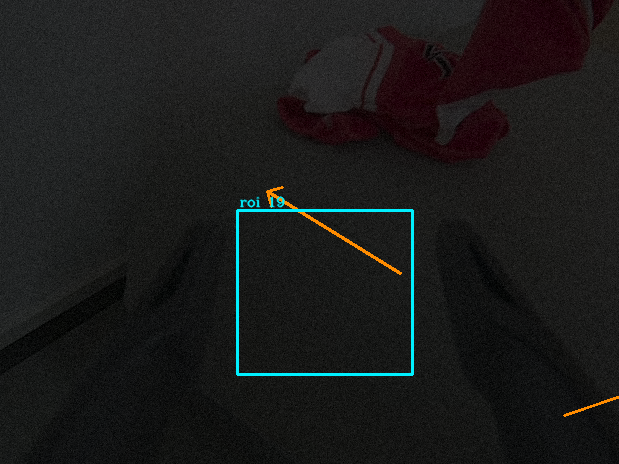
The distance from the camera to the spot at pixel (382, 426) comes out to 40.0 cm.
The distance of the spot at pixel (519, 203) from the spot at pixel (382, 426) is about 20.6 cm.
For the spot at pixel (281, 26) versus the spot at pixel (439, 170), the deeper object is the spot at pixel (281, 26).
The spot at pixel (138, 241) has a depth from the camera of 49.4 cm.
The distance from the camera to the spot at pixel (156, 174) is 47.0 cm.
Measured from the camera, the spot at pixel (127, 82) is 52.5 cm away.
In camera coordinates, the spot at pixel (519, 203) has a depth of 42.8 cm.
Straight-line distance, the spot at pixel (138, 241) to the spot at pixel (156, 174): 6.8 cm.
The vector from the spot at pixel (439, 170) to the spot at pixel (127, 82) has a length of 31.9 cm.
